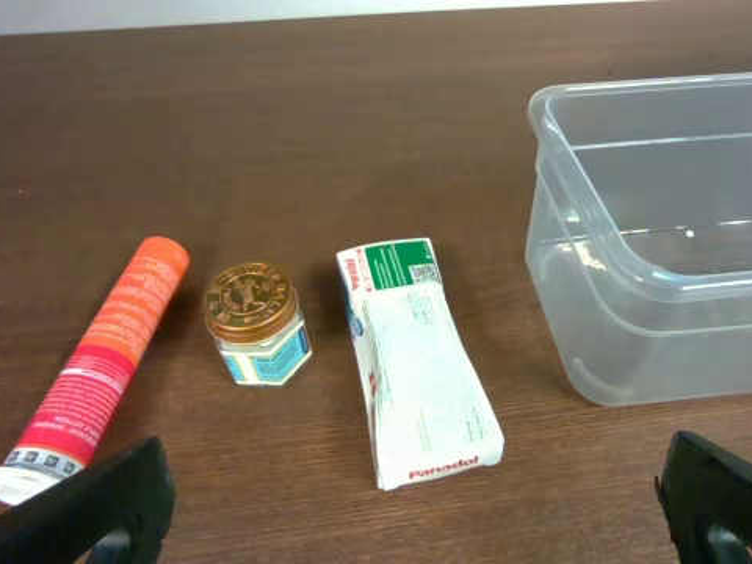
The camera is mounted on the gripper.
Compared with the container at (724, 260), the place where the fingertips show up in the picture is lower.
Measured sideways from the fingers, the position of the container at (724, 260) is 18.4 cm to the right.
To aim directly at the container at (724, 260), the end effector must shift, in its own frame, down.
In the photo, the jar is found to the left of the gripper.
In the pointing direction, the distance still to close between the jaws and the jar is 11.6 cm.
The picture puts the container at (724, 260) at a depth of 30.7 cm.
